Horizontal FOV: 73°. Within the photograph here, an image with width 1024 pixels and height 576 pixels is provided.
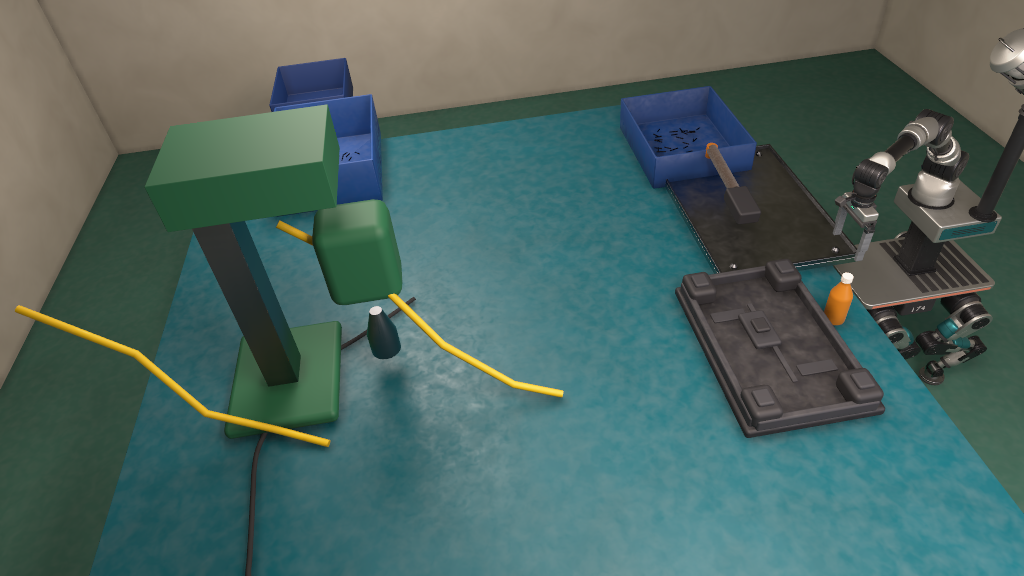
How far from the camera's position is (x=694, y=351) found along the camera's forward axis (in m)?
2.351

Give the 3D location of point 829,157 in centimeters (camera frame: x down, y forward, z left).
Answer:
(-82.6, 439.7, -200.9)

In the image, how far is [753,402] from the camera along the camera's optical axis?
2.055 meters

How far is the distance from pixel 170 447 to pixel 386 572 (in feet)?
2.850

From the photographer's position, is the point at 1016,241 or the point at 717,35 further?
the point at 717,35

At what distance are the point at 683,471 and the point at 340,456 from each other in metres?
1.034

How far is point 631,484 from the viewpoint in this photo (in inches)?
78.73

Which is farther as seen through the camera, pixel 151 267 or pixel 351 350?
pixel 151 267

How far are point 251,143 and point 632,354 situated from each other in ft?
4.464

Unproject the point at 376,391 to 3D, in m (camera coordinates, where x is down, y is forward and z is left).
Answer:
(0.346, 2.322, 0.453)

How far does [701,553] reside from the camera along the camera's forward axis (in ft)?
6.023

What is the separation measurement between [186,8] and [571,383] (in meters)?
3.820

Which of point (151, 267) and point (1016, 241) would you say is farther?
point (151, 267)

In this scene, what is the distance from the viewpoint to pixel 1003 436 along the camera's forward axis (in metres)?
2.843

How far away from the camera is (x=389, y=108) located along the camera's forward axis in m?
5.159

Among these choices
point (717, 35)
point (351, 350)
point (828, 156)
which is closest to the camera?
point (351, 350)

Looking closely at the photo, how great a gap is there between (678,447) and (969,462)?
0.809 m

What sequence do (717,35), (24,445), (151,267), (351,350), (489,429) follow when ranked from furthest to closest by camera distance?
1. (717,35)
2. (151,267)
3. (24,445)
4. (351,350)
5. (489,429)

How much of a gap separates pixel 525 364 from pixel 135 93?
154.94 inches

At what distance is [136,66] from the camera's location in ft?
15.346

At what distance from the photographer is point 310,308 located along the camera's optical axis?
104.15 inches

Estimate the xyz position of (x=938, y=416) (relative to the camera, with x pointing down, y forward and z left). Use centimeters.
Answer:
(38.7, 209.4, -128.5)

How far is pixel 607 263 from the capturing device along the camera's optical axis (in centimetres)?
271.3
